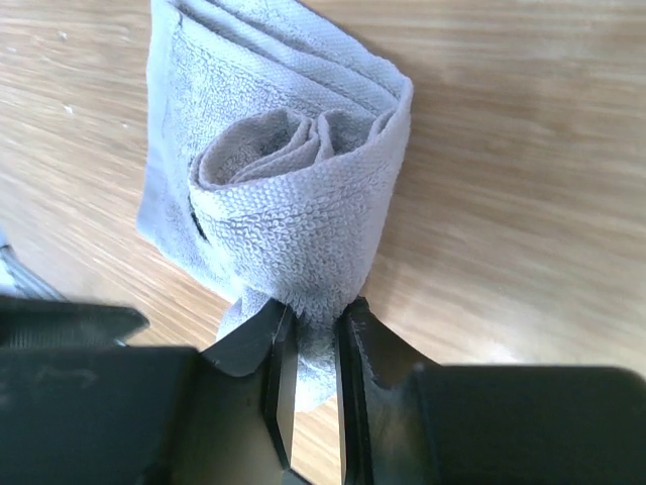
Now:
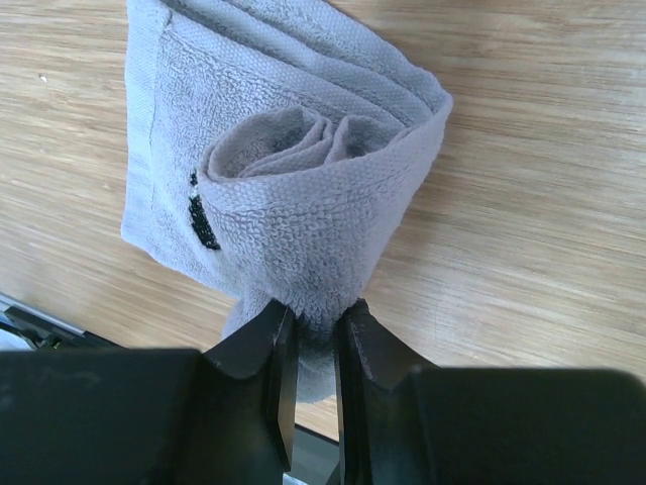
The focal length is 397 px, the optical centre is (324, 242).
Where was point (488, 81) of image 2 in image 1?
[498, 175]
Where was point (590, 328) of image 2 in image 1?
hidden
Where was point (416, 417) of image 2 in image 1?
on the gripper
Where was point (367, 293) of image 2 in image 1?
hidden
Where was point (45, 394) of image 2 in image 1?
on the gripper
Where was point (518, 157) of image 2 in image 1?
[527, 250]
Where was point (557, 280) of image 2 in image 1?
hidden
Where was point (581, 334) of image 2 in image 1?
hidden
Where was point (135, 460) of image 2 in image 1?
on the gripper
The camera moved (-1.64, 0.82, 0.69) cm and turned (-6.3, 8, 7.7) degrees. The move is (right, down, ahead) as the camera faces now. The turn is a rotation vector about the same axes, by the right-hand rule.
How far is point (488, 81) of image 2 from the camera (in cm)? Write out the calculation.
Match in image 1: (498, 175)
Lens distortion: small
With the camera's turn undone = (498, 175) rotated by (6.3, -8, -7.7) degrees = (426, 115)
Parallax in x = 426 - 488 = -62 px
Pixels from centre = 426 - 324 = 102 px
Depth = (focal length × move right - pixels from centre × move ahead) / parallax = (397 × (-1.64) - 102 × 0.69) / (-62) = (-651.08 - 70.38) / (-62) = -721.46 / (-62) = 11.6 cm
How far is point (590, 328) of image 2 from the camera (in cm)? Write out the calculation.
Match in image 1: hidden, so can't triangulate
Estimated depth ≈ 15.3 cm
